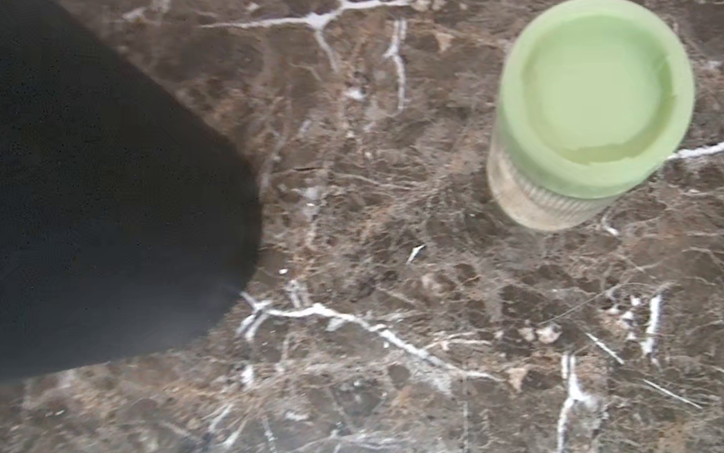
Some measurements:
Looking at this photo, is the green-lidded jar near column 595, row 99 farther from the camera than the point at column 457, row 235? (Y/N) N
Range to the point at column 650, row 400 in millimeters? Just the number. 256
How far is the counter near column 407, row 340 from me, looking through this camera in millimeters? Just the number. 301
